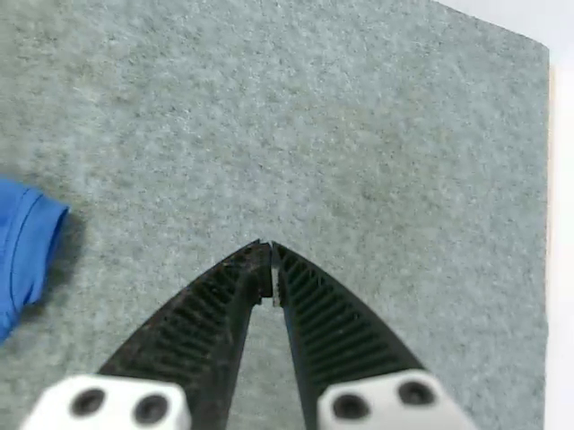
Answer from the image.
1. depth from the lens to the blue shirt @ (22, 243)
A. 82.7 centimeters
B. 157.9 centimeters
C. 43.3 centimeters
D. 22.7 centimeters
D
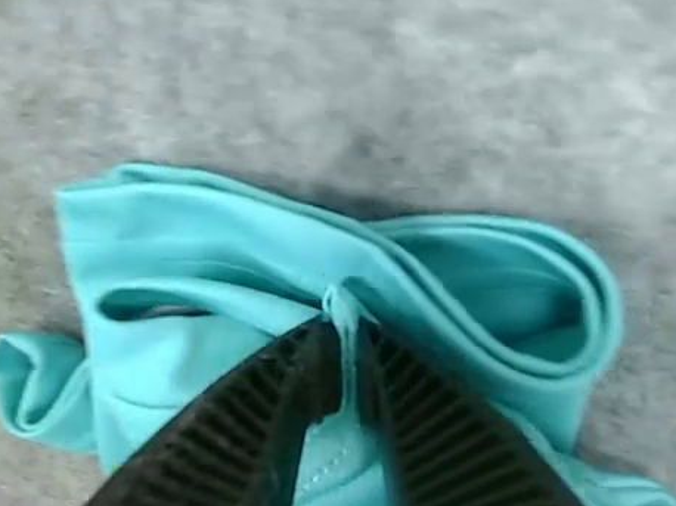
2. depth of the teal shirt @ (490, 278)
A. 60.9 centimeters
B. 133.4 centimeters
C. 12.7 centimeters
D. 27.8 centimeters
C
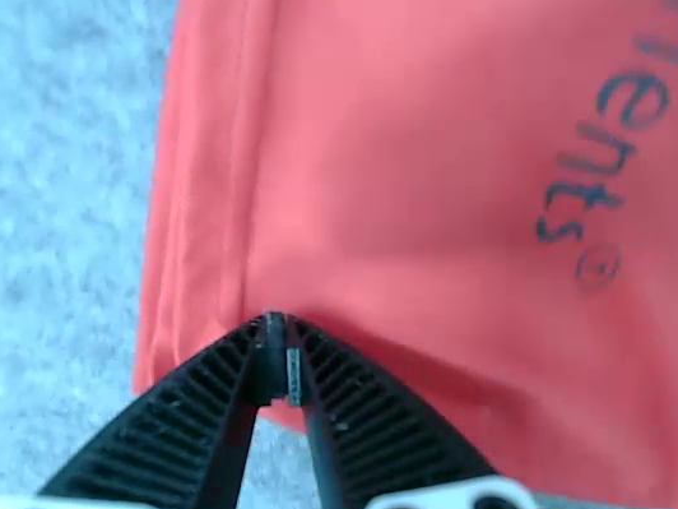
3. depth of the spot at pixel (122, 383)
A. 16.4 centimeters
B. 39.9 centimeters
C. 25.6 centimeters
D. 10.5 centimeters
A
